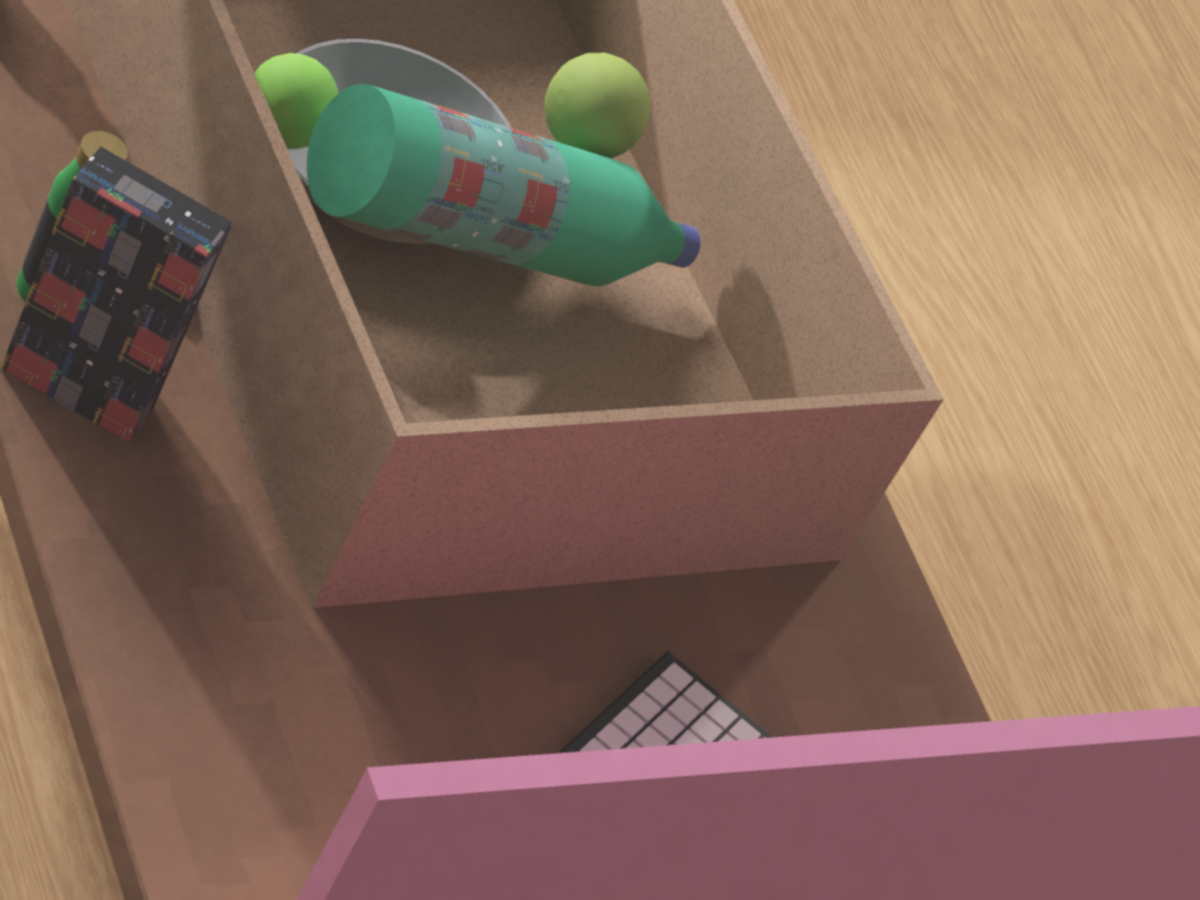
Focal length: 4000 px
**Can I get the width of the bottle at (488, 189)?**
About 0.3 ft.

